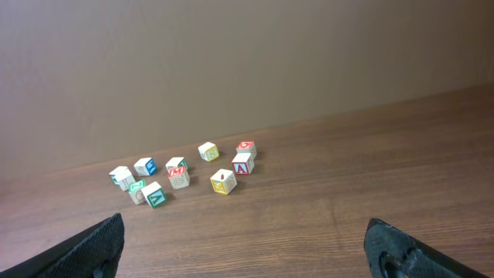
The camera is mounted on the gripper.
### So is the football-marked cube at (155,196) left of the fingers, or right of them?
left

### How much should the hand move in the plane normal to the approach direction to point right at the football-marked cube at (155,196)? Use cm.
16.0 centimetres to the left and 20.6 centimetres down

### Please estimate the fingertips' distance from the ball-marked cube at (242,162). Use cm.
approx. 36.2 centimetres

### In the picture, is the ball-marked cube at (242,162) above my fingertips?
yes

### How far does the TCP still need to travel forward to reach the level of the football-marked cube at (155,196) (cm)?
approx. 28.7 centimetres

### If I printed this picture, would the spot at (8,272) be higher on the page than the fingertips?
no

